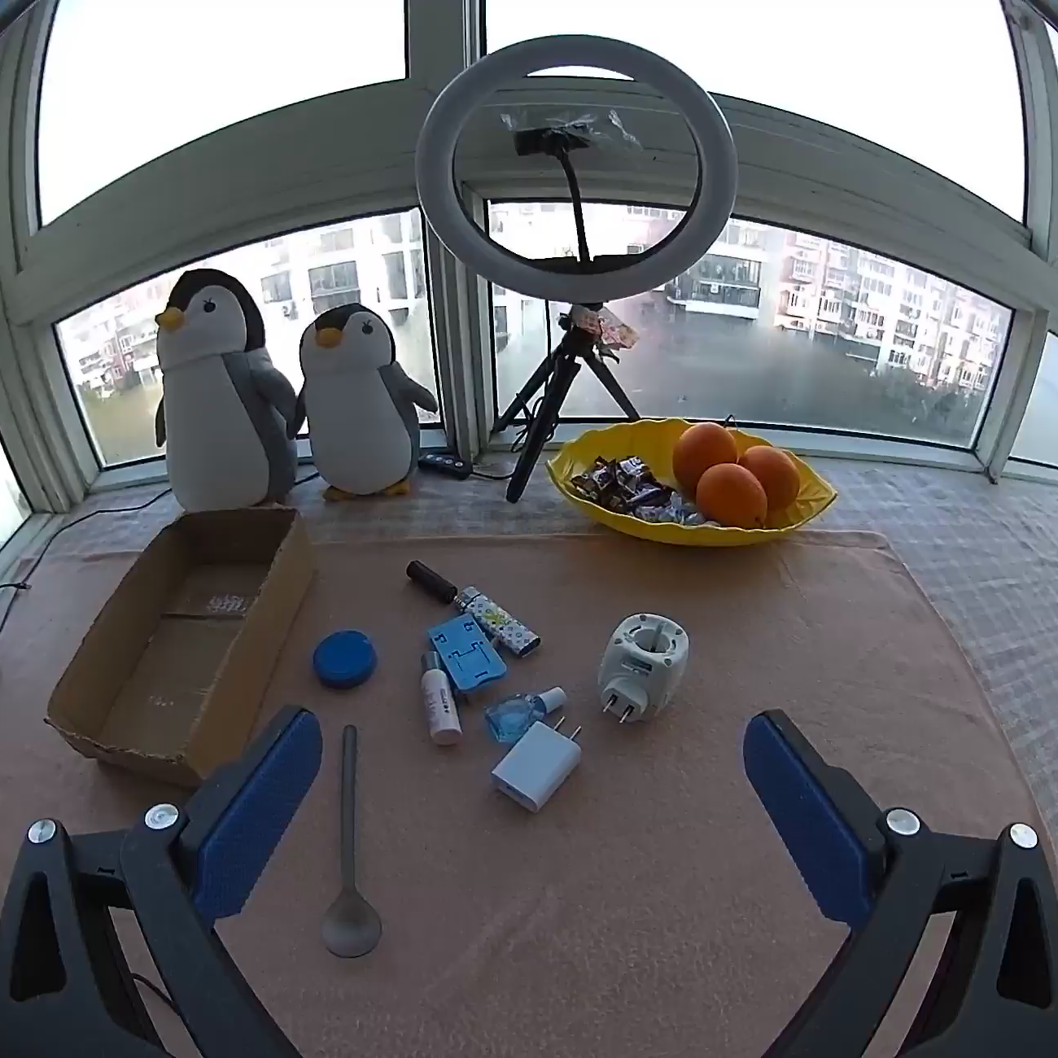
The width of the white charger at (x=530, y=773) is 3.6 cm.
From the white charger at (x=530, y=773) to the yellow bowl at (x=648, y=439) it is 41.5 cm.
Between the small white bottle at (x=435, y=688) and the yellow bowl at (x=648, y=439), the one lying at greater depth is the yellow bowl.
